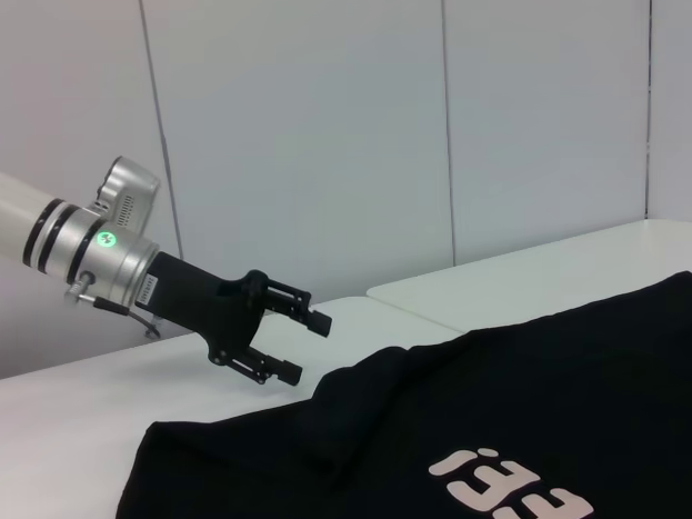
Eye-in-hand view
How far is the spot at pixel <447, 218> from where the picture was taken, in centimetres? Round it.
96 centimetres

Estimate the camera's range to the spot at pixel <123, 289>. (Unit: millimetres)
536 millimetres

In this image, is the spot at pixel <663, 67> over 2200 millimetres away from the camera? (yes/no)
no

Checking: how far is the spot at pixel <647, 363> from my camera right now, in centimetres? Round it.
58 centimetres

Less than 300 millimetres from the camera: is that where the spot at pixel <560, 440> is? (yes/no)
no

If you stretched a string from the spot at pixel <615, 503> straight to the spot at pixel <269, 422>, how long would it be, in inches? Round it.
10 inches

